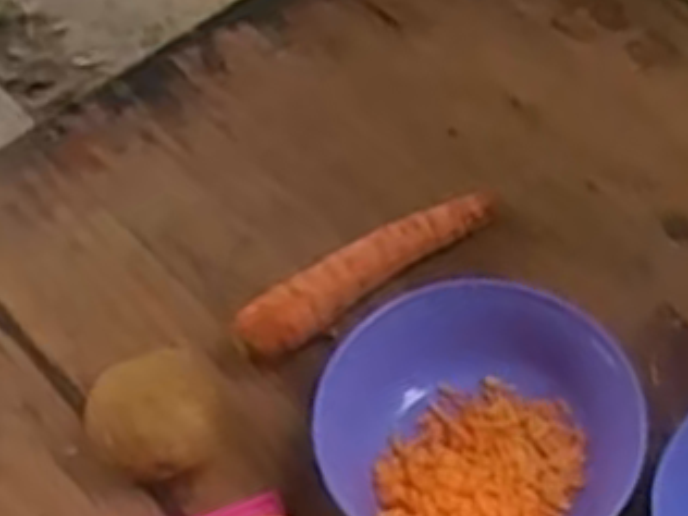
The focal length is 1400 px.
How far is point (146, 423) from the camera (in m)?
0.62
